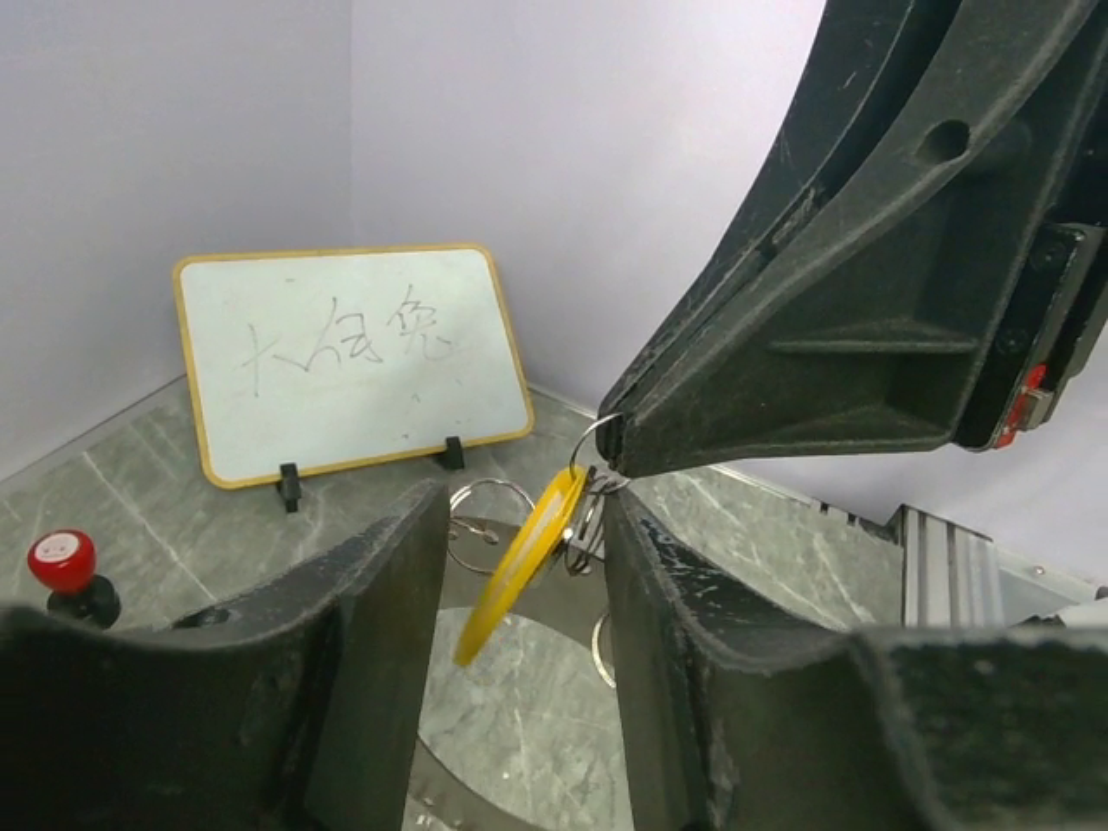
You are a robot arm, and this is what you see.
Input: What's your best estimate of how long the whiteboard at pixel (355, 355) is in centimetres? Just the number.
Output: 30
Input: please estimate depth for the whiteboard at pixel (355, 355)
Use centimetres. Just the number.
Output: 63
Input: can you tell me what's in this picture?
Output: black gripper jaws, one set holding a thin yellow item by a metal ring, over a grey marble-look surface with a board with handwriting on it and a red-topped object in the background.
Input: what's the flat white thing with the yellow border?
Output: a small whiteboard on black feet
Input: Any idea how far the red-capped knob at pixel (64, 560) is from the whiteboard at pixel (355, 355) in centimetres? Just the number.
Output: 28
